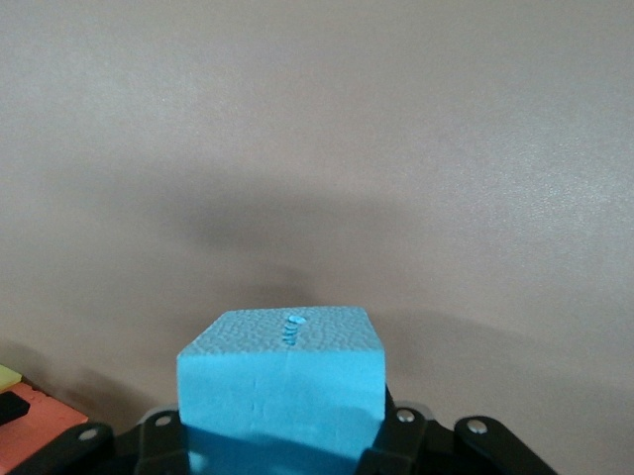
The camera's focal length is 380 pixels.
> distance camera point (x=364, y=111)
22.0 cm
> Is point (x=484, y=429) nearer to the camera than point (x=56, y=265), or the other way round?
point (x=484, y=429)
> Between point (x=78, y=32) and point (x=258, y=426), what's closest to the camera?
point (x=258, y=426)
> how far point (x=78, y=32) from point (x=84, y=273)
16.2 cm
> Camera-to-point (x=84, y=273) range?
26.9 cm
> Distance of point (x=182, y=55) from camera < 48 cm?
yep
